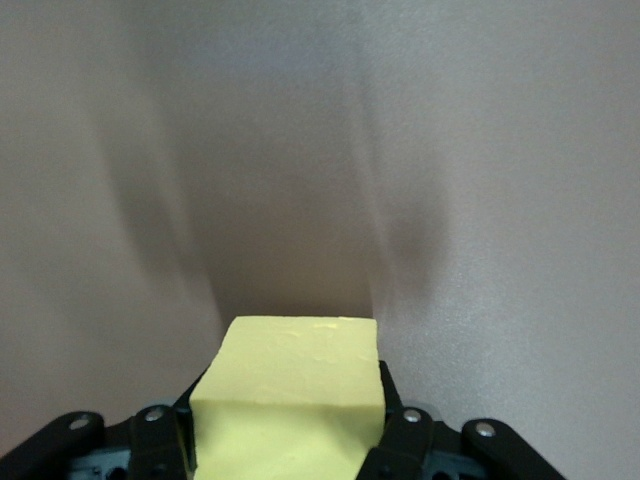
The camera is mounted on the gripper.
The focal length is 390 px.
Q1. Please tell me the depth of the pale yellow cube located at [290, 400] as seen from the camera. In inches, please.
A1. About 4.7in.

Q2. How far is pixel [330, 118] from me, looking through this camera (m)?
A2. About 0.158m.

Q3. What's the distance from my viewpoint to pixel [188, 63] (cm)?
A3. About 16.0cm.

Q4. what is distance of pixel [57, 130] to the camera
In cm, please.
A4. About 17.5cm.

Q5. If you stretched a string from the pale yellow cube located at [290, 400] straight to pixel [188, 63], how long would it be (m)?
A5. About 0.138m.

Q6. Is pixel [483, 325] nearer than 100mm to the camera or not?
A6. No.

